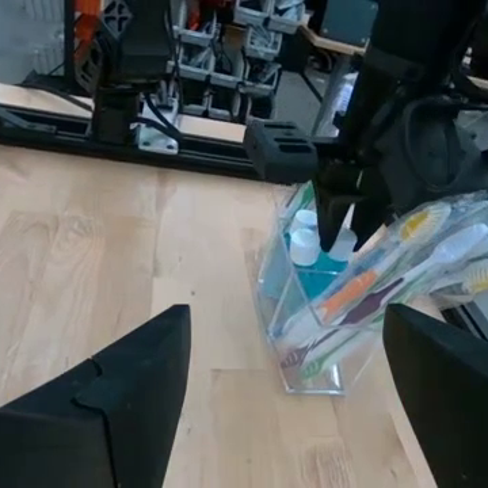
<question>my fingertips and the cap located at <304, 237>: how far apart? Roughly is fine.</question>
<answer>The fingertips are 24 centimetres from the cap located at <304, 237>.</answer>
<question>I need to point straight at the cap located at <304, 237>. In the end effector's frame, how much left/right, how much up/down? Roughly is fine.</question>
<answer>Aligning the claw with the cap located at <304, 237> in the end effector's frame takes 4 centimetres right and 6 centimetres down.</answer>
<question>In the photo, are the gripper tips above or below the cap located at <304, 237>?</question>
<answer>The gripper tips appear below the cap located at <304, 237> in the photo.</answer>
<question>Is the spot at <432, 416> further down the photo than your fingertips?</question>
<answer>Yes.</answer>
